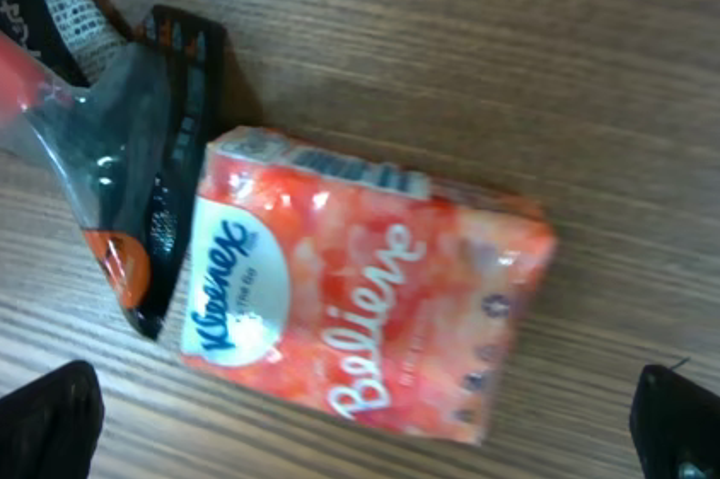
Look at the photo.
(1) Poking the black-and-red foil packet at pixel (16,38) so it moves away from the image's vertical centre line: left or right side?
Solution: right
(2) To slide the orange-red Kleenex tissue pack at pixel (364,300) toward the black-and-red foil packet at pixel (16,38), which way should I push it, right or left, from the camera's view?
Solution: left
